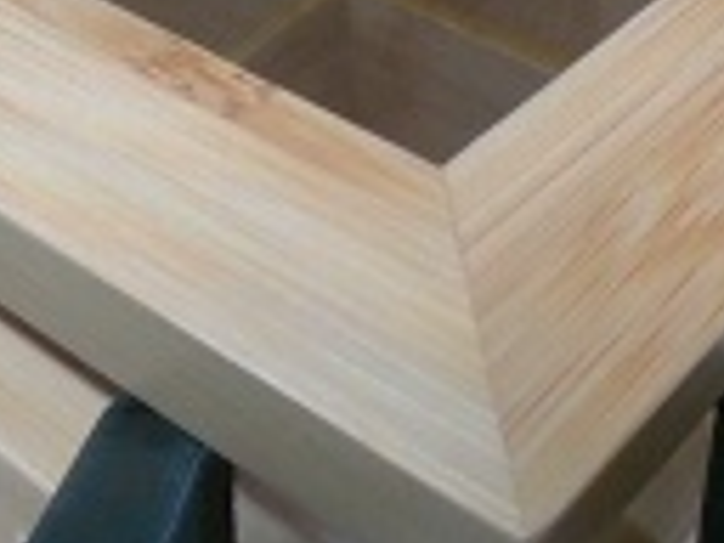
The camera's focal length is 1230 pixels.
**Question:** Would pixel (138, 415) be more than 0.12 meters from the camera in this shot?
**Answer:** no

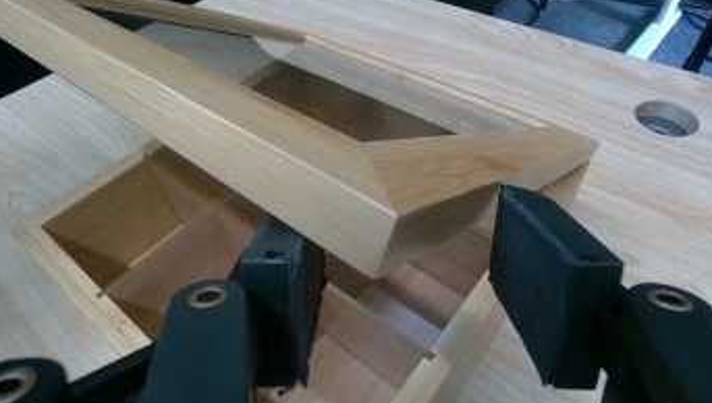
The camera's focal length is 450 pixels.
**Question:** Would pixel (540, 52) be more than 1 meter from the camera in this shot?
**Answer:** no

